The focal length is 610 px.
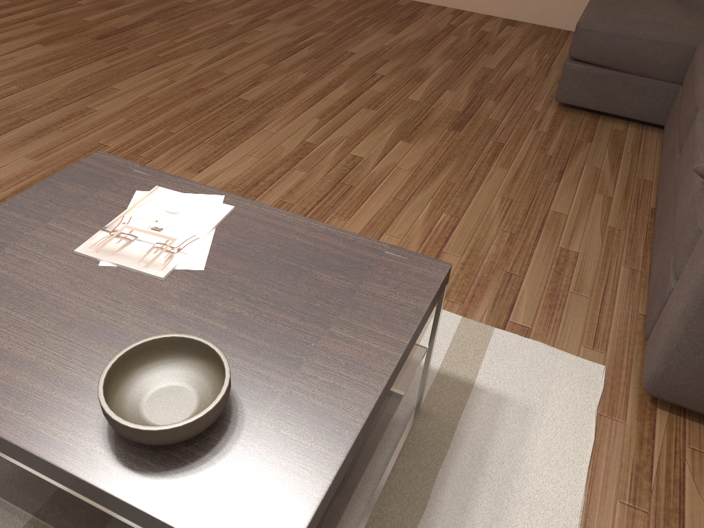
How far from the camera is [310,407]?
3.67 ft

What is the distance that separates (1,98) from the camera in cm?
334

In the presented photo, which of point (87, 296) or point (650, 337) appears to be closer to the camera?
point (87, 296)

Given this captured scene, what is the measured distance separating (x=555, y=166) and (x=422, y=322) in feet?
7.03

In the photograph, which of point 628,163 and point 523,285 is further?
point 628,163

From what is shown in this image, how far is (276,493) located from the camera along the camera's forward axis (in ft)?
3.21

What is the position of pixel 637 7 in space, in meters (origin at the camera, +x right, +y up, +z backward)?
(1.70, 1.53, -3.62)

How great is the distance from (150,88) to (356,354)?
2918mm

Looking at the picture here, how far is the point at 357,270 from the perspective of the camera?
145 cm

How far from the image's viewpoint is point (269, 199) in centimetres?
273

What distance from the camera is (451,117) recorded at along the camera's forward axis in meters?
3.59

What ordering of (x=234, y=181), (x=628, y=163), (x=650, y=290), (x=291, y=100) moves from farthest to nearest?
(x=291, y=100) → (x=628, y=163) → (x=234, y=181) → (x=650, y=290)

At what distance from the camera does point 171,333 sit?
4.08 feet

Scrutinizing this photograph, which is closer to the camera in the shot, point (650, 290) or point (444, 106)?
point (650, 290)

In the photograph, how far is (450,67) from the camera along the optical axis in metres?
4.27

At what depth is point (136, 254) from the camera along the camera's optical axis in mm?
1429

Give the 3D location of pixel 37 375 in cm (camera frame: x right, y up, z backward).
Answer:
(-58, -21, -113)

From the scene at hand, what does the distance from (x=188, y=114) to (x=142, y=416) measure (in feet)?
8.51

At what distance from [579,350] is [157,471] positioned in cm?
156

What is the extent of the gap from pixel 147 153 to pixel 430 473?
210 cm

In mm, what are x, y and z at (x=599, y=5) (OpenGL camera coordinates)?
(1499, 1565, -3697)

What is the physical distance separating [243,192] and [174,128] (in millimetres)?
746

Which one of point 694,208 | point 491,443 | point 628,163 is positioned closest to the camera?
point 491,443
